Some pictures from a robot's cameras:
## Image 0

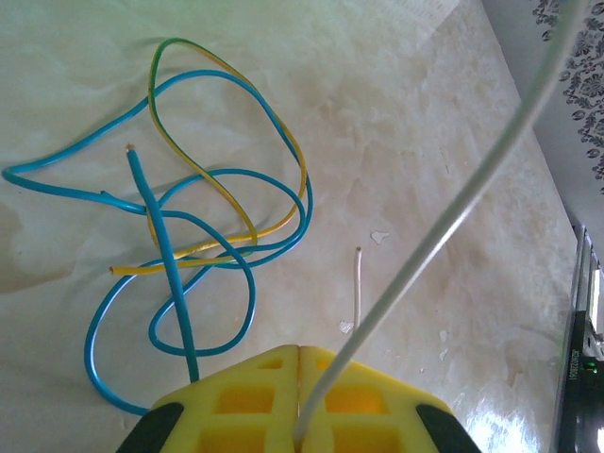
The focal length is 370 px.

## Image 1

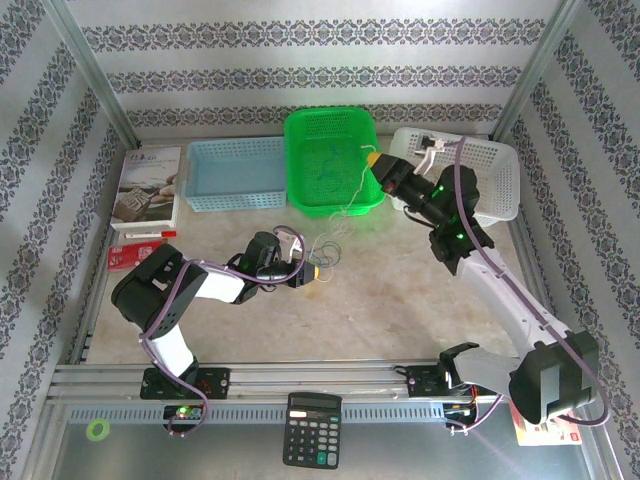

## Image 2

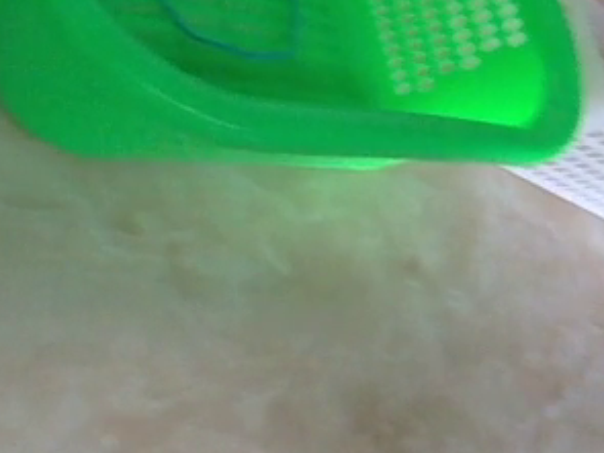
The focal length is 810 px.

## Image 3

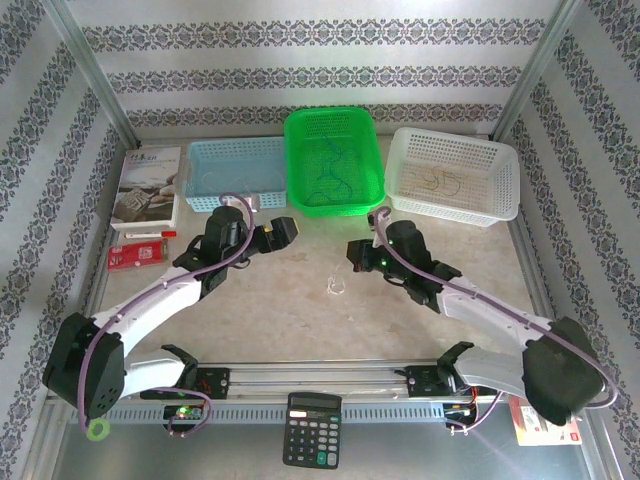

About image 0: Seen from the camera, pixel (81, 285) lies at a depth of 9.2cm.
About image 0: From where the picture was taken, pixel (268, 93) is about 15.6cm away.
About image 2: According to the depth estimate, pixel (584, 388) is 45.0cm from the camera.
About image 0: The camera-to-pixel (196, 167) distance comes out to 12.2cm.
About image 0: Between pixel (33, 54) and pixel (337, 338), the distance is 13.5cm.
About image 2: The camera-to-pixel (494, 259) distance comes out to 43.7cm.
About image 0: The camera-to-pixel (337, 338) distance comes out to 14.9cm.
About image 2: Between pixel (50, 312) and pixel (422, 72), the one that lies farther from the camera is pixel (422, 72).
